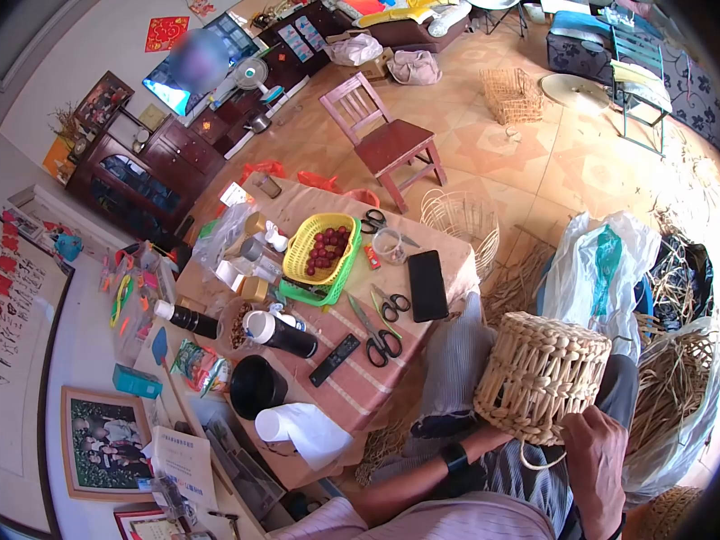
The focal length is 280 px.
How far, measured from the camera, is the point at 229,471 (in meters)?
0.587

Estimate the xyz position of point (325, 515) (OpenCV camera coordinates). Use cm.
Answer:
(-3.5, 30.6, 24.0)

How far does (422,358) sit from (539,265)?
0.609 metres

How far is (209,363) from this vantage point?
1.936 ft

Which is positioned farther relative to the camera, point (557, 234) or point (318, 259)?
point (557, 234)

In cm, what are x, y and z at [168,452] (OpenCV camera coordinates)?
(-52.3, 51.1, 49.9)

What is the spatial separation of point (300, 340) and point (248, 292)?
0.612 feet

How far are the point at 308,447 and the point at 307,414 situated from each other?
0.265ft

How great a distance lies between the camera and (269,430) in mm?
462

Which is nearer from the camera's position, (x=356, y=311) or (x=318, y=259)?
(x=356, y=311)

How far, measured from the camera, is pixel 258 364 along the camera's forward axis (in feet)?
2.185

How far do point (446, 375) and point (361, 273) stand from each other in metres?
0.335

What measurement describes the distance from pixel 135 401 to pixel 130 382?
26.2 centimetres

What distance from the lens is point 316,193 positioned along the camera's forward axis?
3.025ft

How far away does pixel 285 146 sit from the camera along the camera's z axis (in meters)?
2.227

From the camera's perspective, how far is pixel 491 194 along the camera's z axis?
3.605 ft

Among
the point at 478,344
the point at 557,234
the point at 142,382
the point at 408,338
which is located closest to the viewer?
the point at 478,344

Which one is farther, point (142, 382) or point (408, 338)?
point (142, 382)

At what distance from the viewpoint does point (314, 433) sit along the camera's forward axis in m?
0.513

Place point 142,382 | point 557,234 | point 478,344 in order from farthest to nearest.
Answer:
1. point 557,234
2. point 142,382
3. point 478,344

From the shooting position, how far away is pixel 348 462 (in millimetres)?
616

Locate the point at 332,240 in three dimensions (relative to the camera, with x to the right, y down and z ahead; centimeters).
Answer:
(-7.5, -8.3, 76.2)

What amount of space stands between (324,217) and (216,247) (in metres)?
0.402
